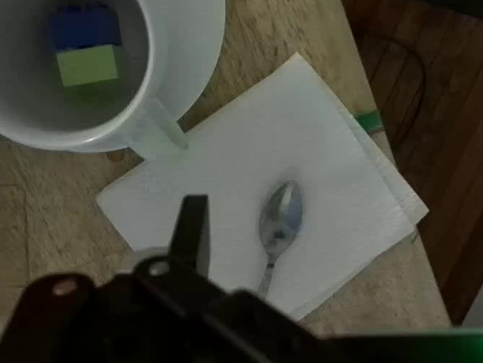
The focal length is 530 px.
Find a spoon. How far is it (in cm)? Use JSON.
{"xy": [283, 218], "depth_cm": 34.4}
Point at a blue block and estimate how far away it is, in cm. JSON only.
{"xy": [84, 27], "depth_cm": 29.6}
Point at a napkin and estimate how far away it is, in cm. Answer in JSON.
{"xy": [248, 177], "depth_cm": 35.5}
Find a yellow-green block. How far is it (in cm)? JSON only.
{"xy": [88, 65], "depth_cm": 29.8}
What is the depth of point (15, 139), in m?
0.24
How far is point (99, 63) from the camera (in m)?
0.30
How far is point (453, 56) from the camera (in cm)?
122.7
